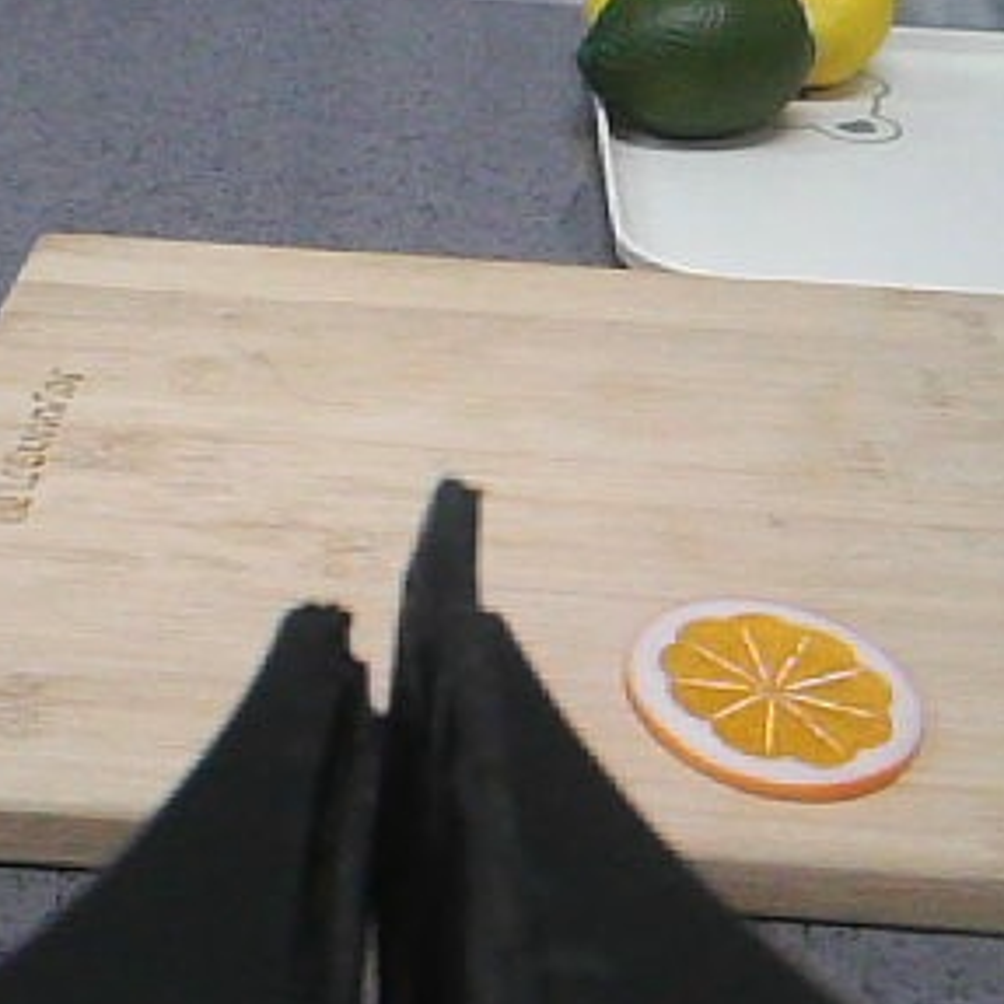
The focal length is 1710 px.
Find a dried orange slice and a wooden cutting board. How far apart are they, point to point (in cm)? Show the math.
Dried orange slice: pixel (753, 690), depth ≈ 34.6 cm
Wooden cutting board: pixel (194, 439), depth ≈ 42.5 cm
Offset in the image plane ≈ 13.1 cm
Depth offset = 42.5 - 34.6 = 7.9 cm
Total distance = √(offset in the image plane² + depth offset²) = √(13.1² + 7.9²) = 15.3 cm
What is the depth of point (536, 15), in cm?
80.2
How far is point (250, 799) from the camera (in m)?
0.09
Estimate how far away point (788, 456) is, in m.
0.43
